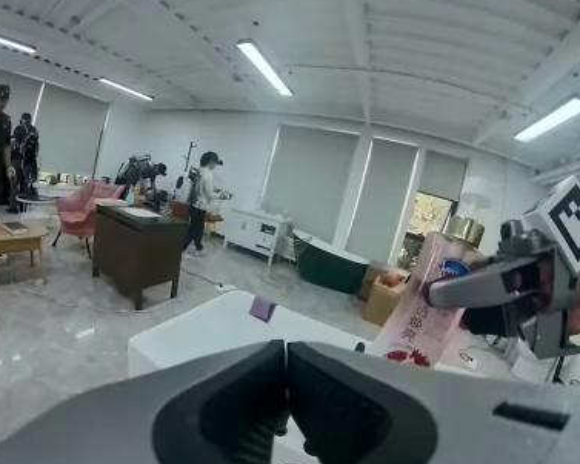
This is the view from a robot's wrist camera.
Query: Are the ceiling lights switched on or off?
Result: Switched on
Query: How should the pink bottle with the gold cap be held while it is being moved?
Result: Firmly, without squeezing too hard
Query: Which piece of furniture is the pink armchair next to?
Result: The pink armchair is next to the dark brown desk.
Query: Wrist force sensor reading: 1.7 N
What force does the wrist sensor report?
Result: The wrist sensor reports a force of 1.7 N.
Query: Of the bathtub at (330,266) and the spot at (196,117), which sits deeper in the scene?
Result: spot at (196,117)
